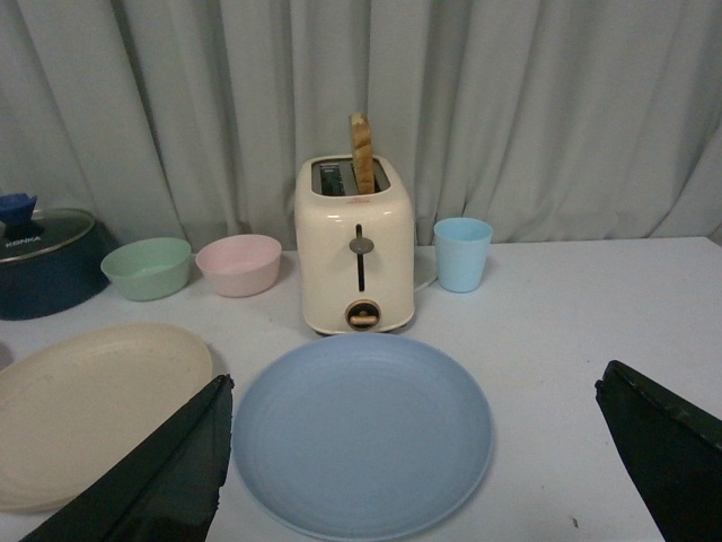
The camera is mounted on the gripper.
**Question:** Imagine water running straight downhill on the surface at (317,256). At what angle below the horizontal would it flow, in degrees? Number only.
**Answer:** 89

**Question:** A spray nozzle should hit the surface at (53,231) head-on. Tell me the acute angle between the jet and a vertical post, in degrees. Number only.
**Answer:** 3

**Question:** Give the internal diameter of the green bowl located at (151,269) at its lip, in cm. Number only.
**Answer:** 10.6

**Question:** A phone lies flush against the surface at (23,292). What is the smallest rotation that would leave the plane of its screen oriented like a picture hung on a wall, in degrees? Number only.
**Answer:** 7

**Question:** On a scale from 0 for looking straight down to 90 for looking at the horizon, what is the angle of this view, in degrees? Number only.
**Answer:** 61

